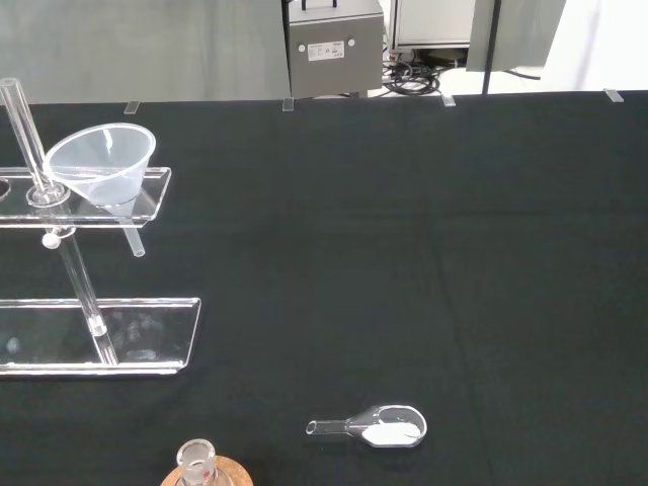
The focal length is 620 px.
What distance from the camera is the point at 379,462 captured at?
21.21 inches

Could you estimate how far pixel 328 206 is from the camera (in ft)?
2.696

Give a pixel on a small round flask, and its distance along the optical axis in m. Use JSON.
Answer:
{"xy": [197, 461], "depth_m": 0.451}

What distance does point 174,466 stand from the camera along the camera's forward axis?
0.537m

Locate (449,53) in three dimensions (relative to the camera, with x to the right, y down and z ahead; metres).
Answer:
(0.453, -0.710, 2.310)

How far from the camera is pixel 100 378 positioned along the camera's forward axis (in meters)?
0.609

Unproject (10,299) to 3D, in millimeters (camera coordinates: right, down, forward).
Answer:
(-350, 61, 692)

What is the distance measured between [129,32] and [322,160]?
1.039 metres

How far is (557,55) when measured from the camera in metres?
1.789

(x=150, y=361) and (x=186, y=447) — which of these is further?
(x=150, y=361)

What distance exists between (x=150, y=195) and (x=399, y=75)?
6.253ft

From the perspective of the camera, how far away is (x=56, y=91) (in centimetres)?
175.8

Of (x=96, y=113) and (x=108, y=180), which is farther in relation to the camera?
(x=96, y=113)

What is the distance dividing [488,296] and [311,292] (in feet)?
0.650

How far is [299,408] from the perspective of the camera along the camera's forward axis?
0.580m

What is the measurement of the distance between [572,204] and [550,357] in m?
0.277

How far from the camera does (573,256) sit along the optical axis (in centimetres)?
74.3

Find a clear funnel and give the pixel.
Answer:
(102, 165)

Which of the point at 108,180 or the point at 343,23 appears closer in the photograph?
the point at 108,180
